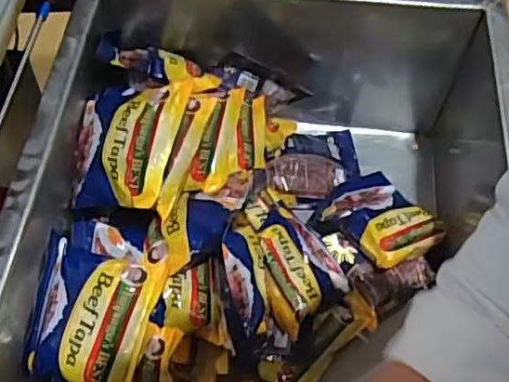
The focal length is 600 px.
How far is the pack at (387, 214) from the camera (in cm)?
79.2
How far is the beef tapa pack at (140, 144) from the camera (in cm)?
64.9
